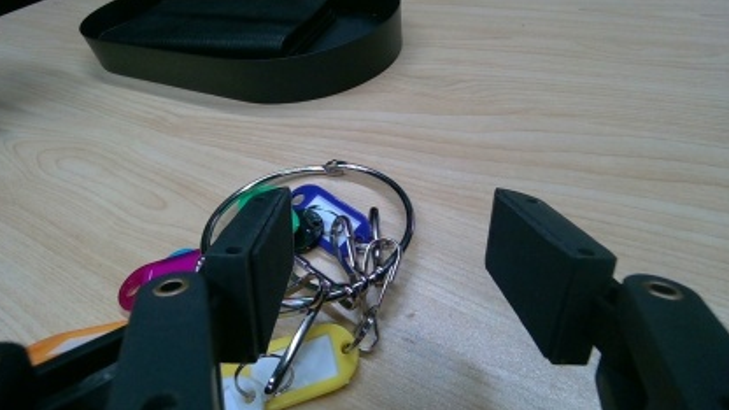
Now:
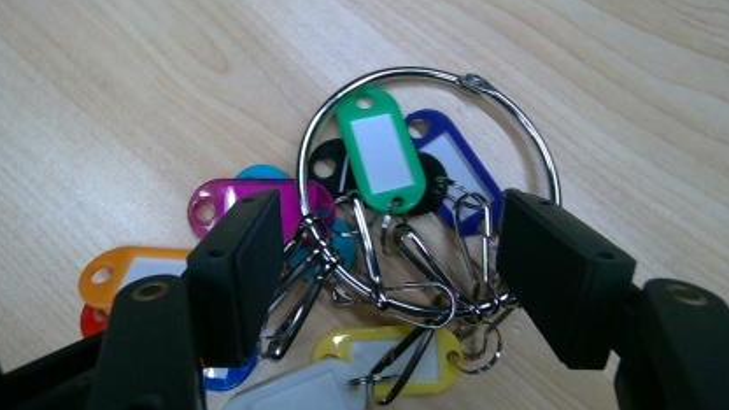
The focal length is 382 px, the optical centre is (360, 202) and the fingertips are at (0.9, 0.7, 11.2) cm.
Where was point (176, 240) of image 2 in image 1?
[106, 321]
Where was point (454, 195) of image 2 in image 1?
[328, 228]
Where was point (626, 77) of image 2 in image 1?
[450, 138]
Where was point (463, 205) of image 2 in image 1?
[336, 232]
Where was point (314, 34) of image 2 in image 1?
[226, 174]
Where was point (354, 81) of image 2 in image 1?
[249, 184]
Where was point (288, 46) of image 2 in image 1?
[208, 184]
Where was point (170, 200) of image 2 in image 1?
[108, 294]
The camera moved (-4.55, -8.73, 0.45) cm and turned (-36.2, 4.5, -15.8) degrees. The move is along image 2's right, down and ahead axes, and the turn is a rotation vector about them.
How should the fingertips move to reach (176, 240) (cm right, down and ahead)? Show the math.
Match in image 1: (106, 321)
Lens distortion: small
Corrected for the turn = (106, 321) rotated by (36.2, -4.5, 15.8) degrees = (50, -17)
Parallax in y = -17 - 240 = -257 px
Pixels from centre = -17 - 202 = -219 px
Depth = (focal length · move down - pixels from centre · move ahead) / parallax = (382 · (-8.73) - (-219) · 0.45) / (-257) = (-3334.86 - (-98.55)) / (-257) = -3236.31 / (-257) = 12.6 cm
Right of the camera = (x - centre x) · depth / focal length = (176 - 360) · 12.6 / 382 = -6.1 cm
Down from the camera = (y - centre y) · depth / focal length = (240 - 202) · 12.6 / 382 = 1.3 cm
From the fingertips = (right, down, depth) - fingertips = (-6.1, 1.3, 12.6) - (0.9, 0.7, 11.2) = (-7.0, 0.6, 1.4) cm
Between the fingers? no
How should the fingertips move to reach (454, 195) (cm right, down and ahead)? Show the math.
Match in image 1: (328, 228)
Lens distortion: small
Corrected for the turn = (328, 228) rotated by (36.2, -4.5, 15.8) degrees = (320, -55)
Parallax in y = -55 - 195 = -250 px
Pixels from centre = -55 - 202 = -257 px
Depth = (focal length · move down - pixels from centre · move ahead) / parallax = (382 · (-8.73) - (-257) · 0.45) / (-250) = (-3334.86 - (-115.65)) / (-250) = -3219.21 / (-250) = 12.9 cm
Right of the camera = (x - centre x) · depth / focal length = (454 - 360) · 12.9 / 382 = 3.2 cm
Down from the camera = (y - centre y) · depth / focal length = (195 - 202) · 12.9 / 382 = -0.2 cm
From the fingertips = (right, down, depth) - fingertips = (3.2, -0.2, 12.9) - (0.9, 0.7, 11.2) = (2.3, -0.9, 1.7) cm
Between the fingers? no
